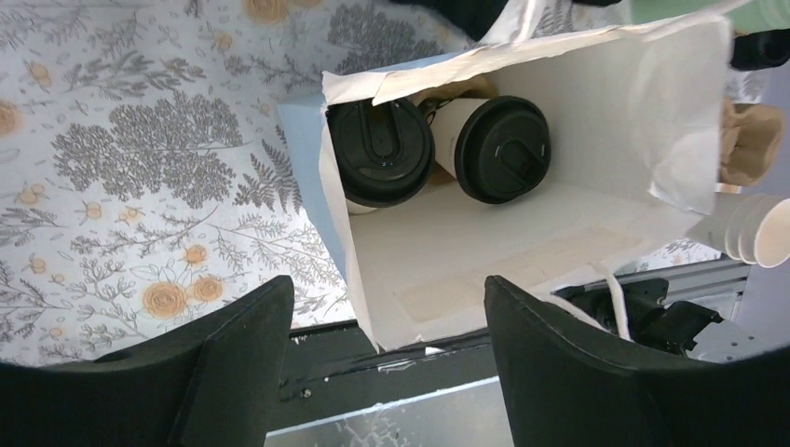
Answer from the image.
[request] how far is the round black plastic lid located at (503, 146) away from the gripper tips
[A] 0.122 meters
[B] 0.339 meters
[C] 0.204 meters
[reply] [C] 0.204 meters
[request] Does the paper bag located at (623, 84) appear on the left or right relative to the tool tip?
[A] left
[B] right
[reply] [B] right
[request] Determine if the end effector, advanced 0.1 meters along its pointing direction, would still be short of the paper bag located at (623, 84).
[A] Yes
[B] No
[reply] [A] Yes
